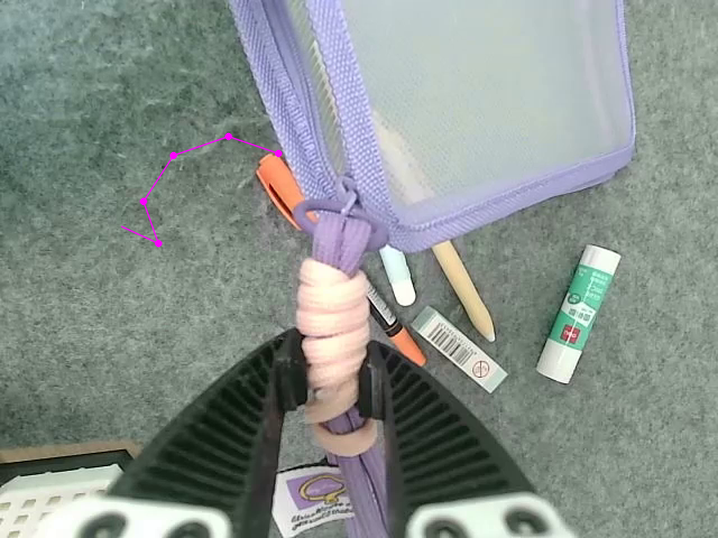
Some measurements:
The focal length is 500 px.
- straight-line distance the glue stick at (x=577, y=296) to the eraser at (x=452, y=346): 82 millimetres
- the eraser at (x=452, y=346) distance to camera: 279 millimetres
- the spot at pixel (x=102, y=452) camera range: 261 millimetres
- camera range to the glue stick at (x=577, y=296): 295 millimetres
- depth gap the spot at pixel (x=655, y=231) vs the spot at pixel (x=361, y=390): 191 millimetres
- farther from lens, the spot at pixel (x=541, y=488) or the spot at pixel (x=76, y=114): the spot at pixel (x=541, y=488)
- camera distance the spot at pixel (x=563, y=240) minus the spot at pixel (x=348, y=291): 180 millimetres
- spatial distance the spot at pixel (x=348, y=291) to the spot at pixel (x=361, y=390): 24 millimetres
